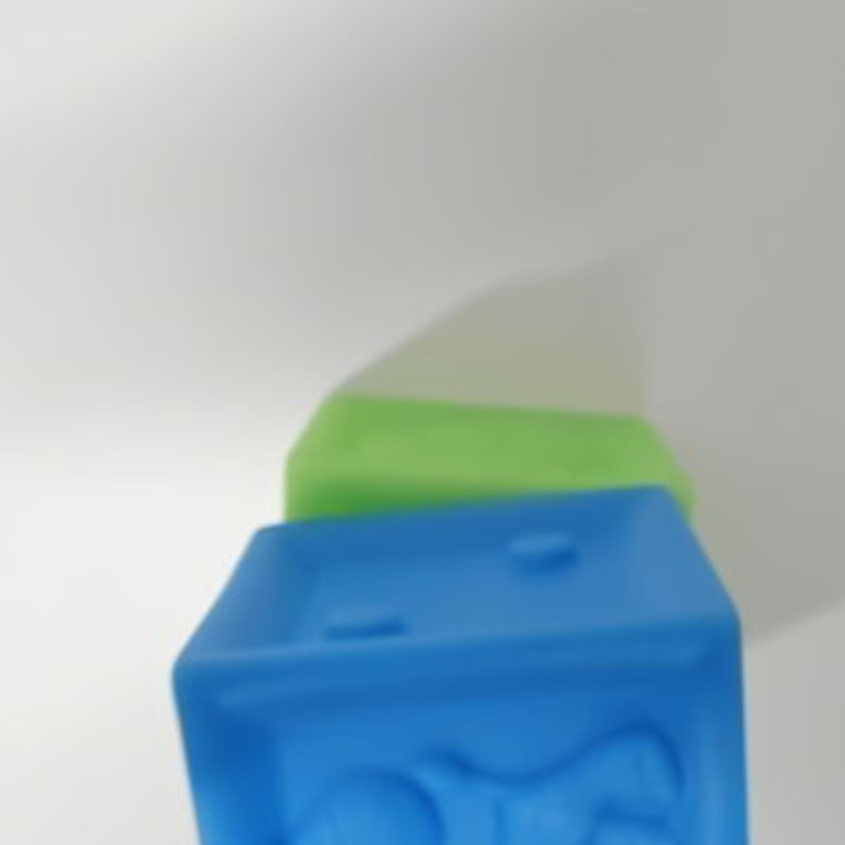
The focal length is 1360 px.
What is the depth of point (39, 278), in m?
0.218
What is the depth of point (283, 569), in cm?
15.8
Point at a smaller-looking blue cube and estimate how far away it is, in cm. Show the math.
Position in the image: (464, 717)
Endpoints: (200, 833), (744, 783)
Span in the image = sqrt((744 - 200)^2 + (833 - 783)^2) = 546 px
Real span ≈ 5.4 cm
Distance from the camera = focal length * real span / span in the image = 1360 * 5.4 / 546 = 13.5 cm
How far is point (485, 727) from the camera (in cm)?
13.4
